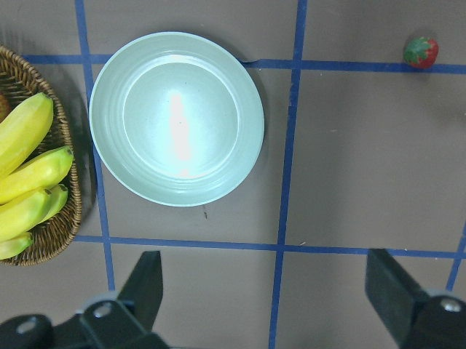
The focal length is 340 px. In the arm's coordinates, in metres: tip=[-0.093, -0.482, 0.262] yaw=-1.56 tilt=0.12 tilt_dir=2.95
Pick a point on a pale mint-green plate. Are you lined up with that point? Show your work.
Pale mint-green plate: pixel (177, 114)
Where the gripper would land: (258, 139)
Gap right in the picture ~ -0.094 m
Gap up in the picture ~ 0.027 m
Picture right, in the arm's axes = (cos(yaw), sin(yaw)) = (cos(-1.56), sin(-1.56)) = (0.011, -1.000)
Picture up, in the arm's axes = (-sin(yaw), cos(yaw)) = (1.000, 0.011)
Move = gap right * picture right + gap up * picture up = -0.094 * (0.011, -1.000) + 0.027 * (1.000, 0.011) = (0.026, 0.094) m
Goal = tip + move = (-0.093, -0.482) + (0.026, 0.094) = (-0.067, -0.388) m
Length of the move = sqrt(0.026**2 + 0.094**2) = 0.098 m
Lined up (within 0.02 m)? 0.098 >= 0.02, so no
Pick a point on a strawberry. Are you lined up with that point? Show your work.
Strawberry: pixel (421, 51)
Where the gripper would land: (258, 139)
Gap right in the picture ~ 0.163 m
Gap up in the picture ~ 0.091 m
Picture right, in the arm's axes = (cos(yaw), sin(yaw)) = (cos(-1.56), sin(-1.56)) = (0.011, -1.000)
Picture up, in the arm's axes = (-sin(yaw), cos(yaw)) = (1.000, 0.011)
Move = gap right * picture right + gap up * picture up = 0.163 * (0.011, -1.000) + 0.091 * (1.000, 0.011) = (0.093, -0.162) m
Goal = tip + move = (-0.093, -0.482) + (0.093, -0.162) = (0.000, -0.644) m
Length of the move = sqrt(0.093**2 + (-0.162)**2) = 0.187 m
Lined up (within 0.02 m)? 0.187 >= 0.02, so no
